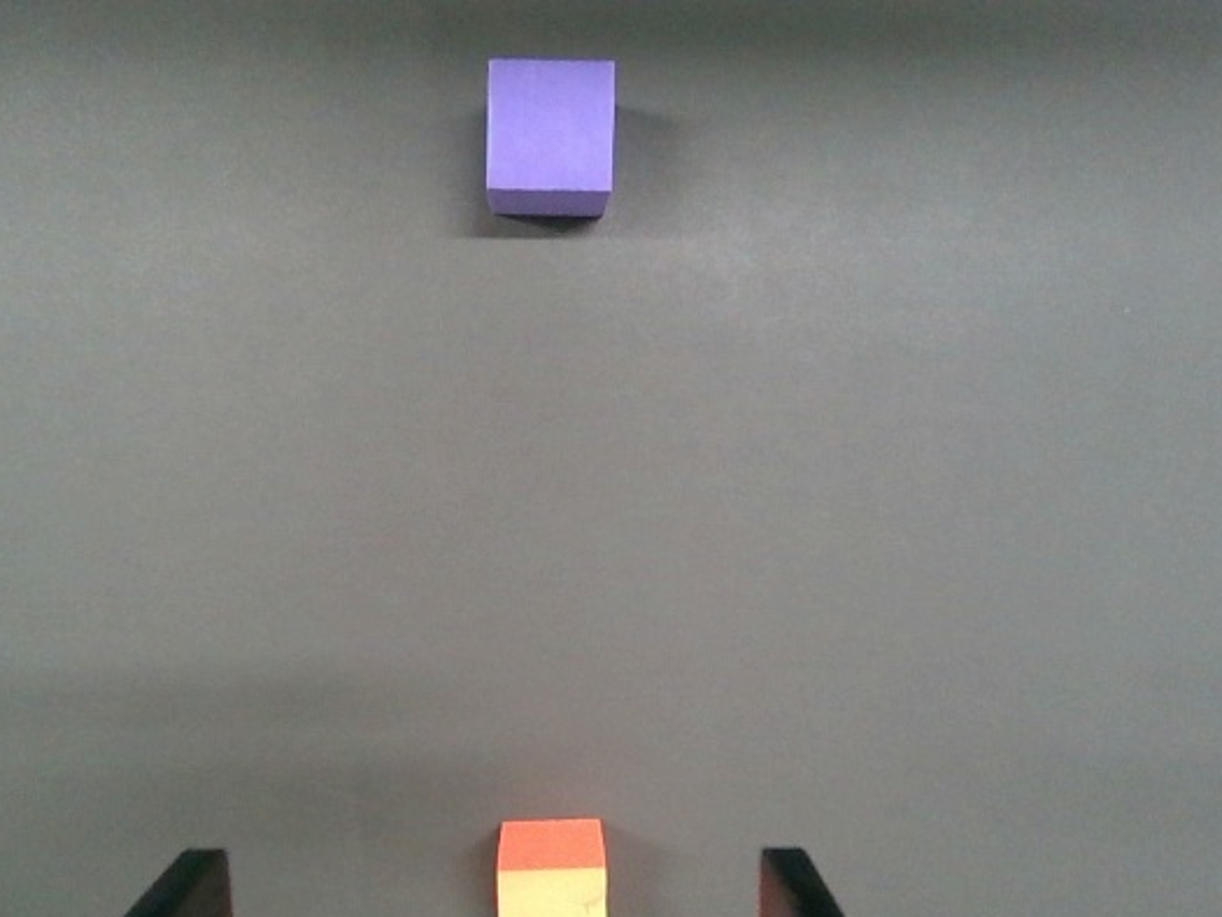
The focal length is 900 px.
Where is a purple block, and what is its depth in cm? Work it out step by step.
Location: (550, 138)
Edges: (485, 138), (613, 138)
Size in pixels = 613 − 485 = 128 px
Physical size ≈ 6.2 cm
Distance = focal length × physical size ÷ size in pixels = 900 × 6.2 ÷ 128 = 43.6 cm
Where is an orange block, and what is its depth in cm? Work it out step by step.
Location: (550, 899)
Edges: (496, 896), (608, 896)
Size in pixels = 608 − 496 = 112 px
Physical size ≈ 6.2 cm
Distance = focal length × physical size ÷ size in pixels = 900 × 6.2 ÷ 112 = 49.8 cm
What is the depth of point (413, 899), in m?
0.563
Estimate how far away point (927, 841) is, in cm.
55.5
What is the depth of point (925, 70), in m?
0.482
